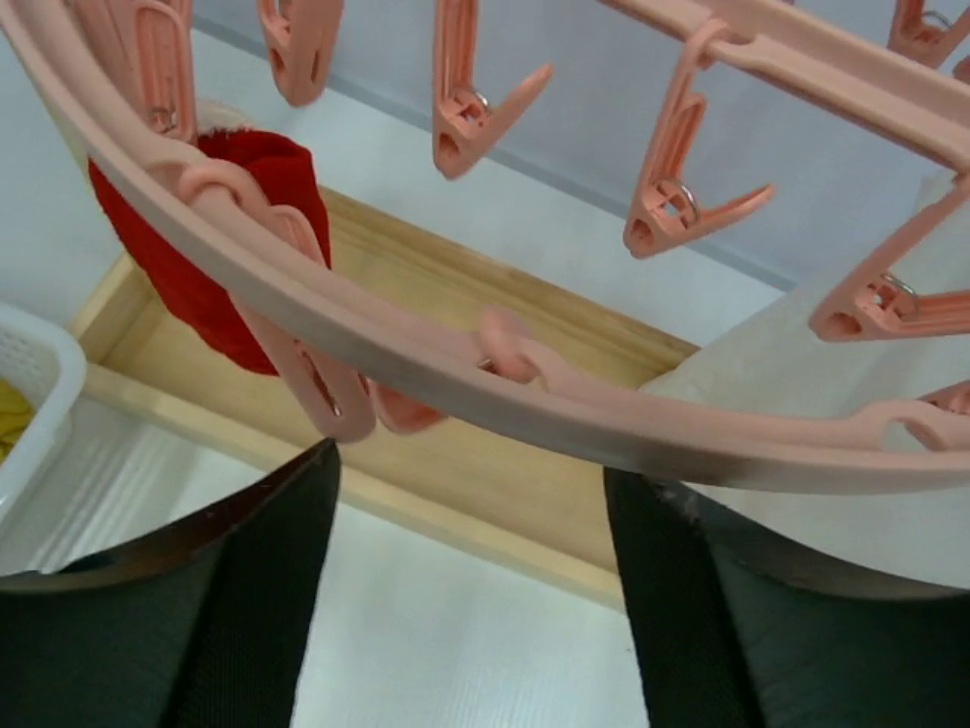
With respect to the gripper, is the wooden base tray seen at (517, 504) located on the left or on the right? The answer is right.
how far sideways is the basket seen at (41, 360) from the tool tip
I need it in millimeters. For the basket seen at (41, 360): 285 millimeters left.
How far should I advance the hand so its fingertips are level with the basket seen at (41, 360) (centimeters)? 17.2 centimeters along the approach axis.
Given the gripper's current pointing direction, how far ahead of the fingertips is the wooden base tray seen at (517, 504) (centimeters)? Around 15.1 centimeters forward.
